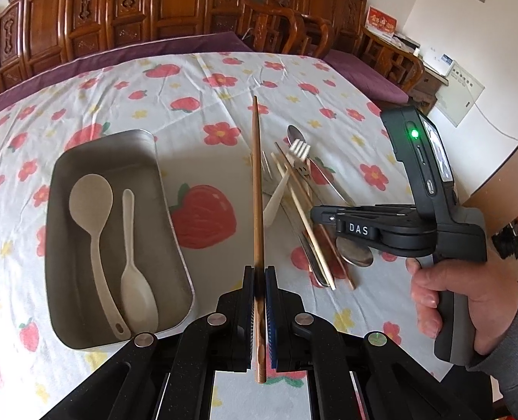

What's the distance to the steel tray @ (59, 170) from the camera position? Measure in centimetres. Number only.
18.3
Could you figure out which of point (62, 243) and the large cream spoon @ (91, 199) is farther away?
large cream spoon @ (91, 199)
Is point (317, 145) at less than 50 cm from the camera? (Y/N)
Y
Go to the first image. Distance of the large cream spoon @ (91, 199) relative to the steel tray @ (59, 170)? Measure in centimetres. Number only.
5.5
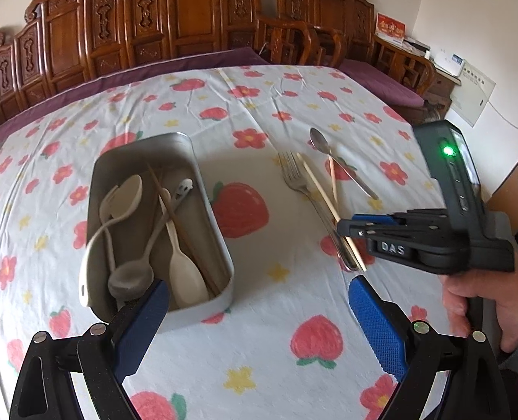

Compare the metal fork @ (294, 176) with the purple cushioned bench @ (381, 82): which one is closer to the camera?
metal fork
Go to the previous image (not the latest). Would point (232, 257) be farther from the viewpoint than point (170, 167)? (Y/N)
N
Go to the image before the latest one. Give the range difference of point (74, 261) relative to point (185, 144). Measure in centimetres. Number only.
-11.7
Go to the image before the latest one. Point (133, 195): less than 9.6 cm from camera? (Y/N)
N
